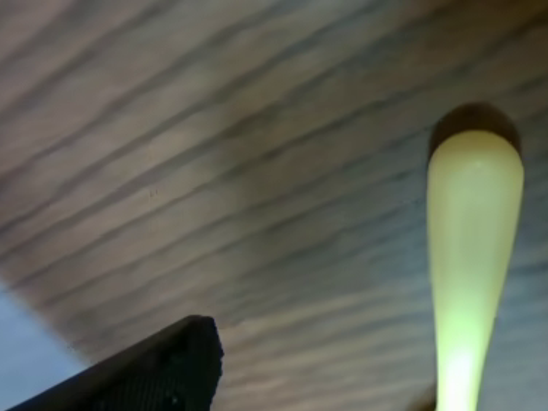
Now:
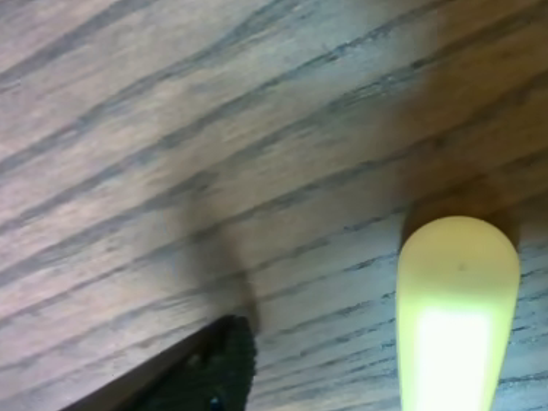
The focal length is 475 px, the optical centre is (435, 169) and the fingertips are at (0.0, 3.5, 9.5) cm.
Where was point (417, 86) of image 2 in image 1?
[436, 29]
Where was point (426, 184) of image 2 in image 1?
[447, 106]
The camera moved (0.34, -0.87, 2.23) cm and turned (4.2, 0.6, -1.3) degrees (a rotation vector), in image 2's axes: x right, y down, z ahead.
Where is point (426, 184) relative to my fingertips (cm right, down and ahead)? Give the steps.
Same point in image 1: (447, 106)
Lens distortion: small
Corrected for the turn = (447, 106) rotated by (-4.2, -0.6, 1.3) degrees = (443, 141)
Parallax in y = 141 − 184 = -43 px
Pixels from centre = 141 − 169 = -28 px
Depth = (focal length × move down − pixels from centre × move ahead) / parallax = (475 × (-0.87) − (-28) × 2.23) / (-43) = (-413.25 − (-62.44)) / (-43) = -350.81 / (-43) = 8.2 cm
Right of the camera = (x − centre x) × depth / focal length = (426 − 435) × 8.2 / 475 = -0.2 cm
Down from the camera = (y − centre y) × depth / focal length = (184 − 169) × 8.2 / 475 = 0.3 cm
From the fingertips = (right, down, depth) − fingertips = (-0.2, 0.3, 8.2) − (0.0, 3.5, 9.5) = (-0.2, -3.2, -1.3) cm
Would closing now pinch that exact spot? no
